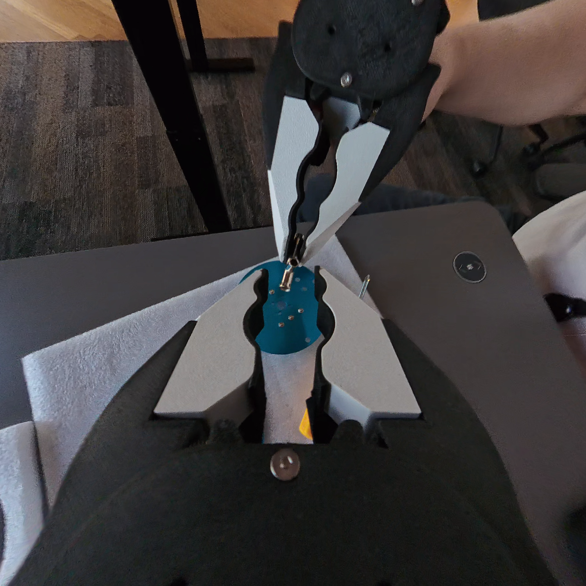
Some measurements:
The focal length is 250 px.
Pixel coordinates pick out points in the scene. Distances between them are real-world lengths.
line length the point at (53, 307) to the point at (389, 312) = 29.1 centimeters.
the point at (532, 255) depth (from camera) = 30.5 centimeters.
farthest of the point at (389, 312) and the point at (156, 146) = The point at (156, 146).
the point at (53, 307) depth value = 20.6 centimeters.
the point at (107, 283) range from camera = 21.6 centimeters.
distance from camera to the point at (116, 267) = 22.1 centimeters.
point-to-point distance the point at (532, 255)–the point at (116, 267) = 46.4 centimeters.
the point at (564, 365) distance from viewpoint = 22.6 centimeters.
